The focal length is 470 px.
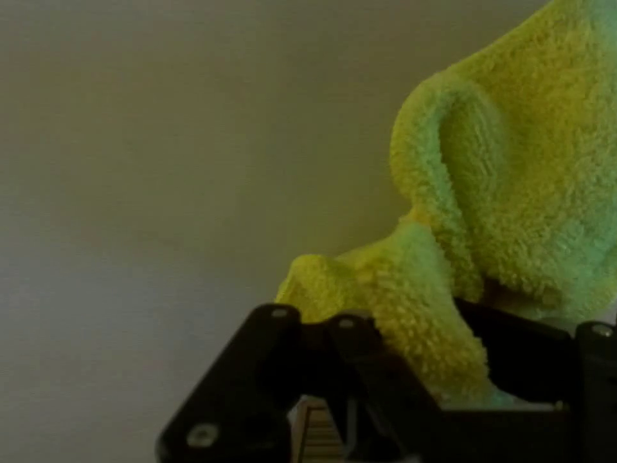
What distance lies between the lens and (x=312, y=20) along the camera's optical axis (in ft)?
0.71

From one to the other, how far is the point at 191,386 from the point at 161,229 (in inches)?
6.61

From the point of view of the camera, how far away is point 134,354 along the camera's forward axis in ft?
1.28

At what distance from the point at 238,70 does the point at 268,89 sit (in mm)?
17

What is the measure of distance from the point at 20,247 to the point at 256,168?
18.4 cm

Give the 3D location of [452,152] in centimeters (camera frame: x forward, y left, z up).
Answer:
(14.1, -4.4, 2.4)

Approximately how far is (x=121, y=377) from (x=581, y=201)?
1.286 feet

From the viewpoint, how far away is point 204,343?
37.0 centimetres

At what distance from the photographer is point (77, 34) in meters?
0.24

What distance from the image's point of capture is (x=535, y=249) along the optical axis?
0.13m

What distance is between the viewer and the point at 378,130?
24.3 centimetres

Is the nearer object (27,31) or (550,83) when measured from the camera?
(550,83)

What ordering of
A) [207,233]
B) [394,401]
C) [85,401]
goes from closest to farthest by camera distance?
[394,401]
[207,233]
[85,401]

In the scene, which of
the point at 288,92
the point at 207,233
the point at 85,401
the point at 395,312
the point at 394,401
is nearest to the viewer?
the point at 394,401

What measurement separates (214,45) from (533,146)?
160 mm

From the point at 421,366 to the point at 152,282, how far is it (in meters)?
0.26

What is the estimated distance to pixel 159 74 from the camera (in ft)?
0.80

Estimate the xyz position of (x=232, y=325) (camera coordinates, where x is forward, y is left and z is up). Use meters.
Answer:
(0.353, 0.055, -0.070)

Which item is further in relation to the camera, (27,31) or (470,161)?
(27,31)

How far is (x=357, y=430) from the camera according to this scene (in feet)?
0.34

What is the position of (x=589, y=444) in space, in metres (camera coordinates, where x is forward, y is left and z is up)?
(0.072, -0.045, -0.034)

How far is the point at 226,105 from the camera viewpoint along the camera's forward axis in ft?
0.81

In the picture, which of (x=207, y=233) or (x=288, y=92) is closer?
(x=288, y=92)
